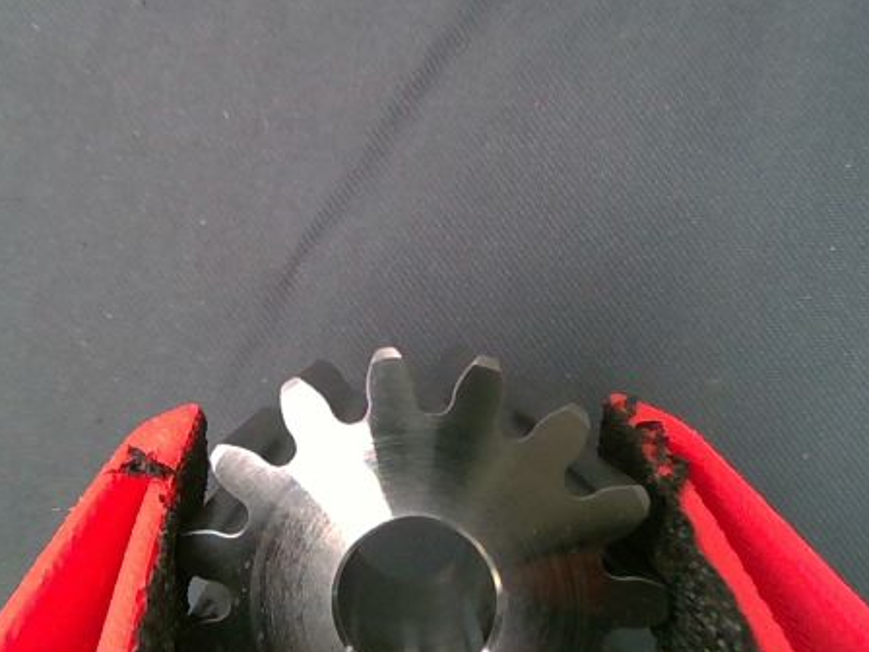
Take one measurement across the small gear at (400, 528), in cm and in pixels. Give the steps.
Real size ≈ 4.5 cm
Opposite edges: (193, 528), (633, 528)
Size in the image = 633 − 193 = 440 px
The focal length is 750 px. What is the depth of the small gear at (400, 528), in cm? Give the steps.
Depth = focal length × real size ÷ size in the image = 750 × 4.5 ÷ 440 = 7.7 cm
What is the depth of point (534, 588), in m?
0.072
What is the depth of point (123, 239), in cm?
14.5
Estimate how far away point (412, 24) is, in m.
0.147
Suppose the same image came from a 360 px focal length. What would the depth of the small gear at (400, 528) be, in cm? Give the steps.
Depth = focal length × real size ÷ size in the image = 360 × 4.5 ÷ 440 = 3.7 cm
